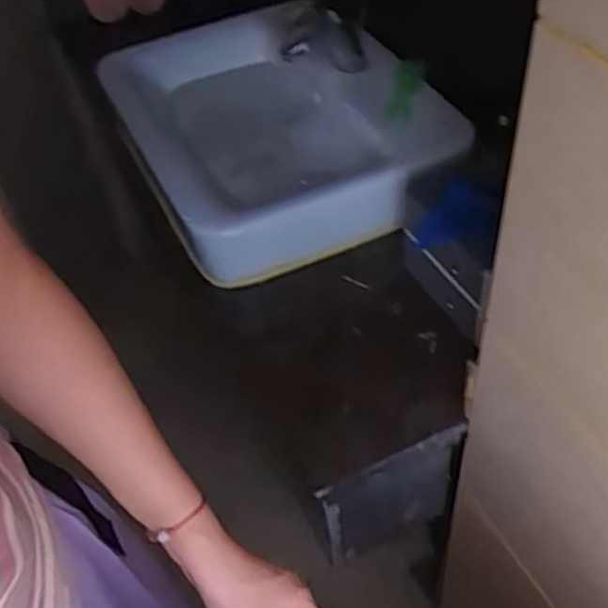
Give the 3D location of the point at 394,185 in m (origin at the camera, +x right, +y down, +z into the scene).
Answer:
(0.116, -0.151, 0.944)

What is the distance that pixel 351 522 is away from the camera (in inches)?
34.70

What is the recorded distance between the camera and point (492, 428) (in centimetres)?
78.2

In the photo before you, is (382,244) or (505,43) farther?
(505,43)

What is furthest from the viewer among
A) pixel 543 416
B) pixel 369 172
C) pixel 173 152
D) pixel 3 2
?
pixel 3 2

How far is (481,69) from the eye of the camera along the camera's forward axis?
142.2 centimetres

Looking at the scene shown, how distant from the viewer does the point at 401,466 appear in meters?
0.829

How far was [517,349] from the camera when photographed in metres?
0.672

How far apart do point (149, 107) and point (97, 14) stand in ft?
1.718

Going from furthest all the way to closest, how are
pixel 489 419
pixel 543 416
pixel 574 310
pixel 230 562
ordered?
pixel 489 419
pixel 543 416
pixel 574 310
pixel 230 562

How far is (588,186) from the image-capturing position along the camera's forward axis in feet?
1.672

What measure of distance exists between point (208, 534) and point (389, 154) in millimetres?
655

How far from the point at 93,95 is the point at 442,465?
1182 mm

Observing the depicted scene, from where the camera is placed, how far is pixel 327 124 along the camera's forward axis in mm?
1137

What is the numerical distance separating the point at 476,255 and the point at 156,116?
1.958 ft

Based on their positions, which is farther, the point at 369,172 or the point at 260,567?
the point at 369,172

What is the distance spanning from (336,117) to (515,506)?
63.2cm

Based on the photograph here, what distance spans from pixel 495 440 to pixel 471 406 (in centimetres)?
4.5

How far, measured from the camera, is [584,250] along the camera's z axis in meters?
0.538

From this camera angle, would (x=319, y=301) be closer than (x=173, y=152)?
Yes

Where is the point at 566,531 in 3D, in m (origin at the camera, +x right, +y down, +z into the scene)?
(0.266, 0.229, 0.733)

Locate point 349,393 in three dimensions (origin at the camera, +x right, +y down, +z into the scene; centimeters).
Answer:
(5.6, 11.1, 91.1)

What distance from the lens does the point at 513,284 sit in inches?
25.05
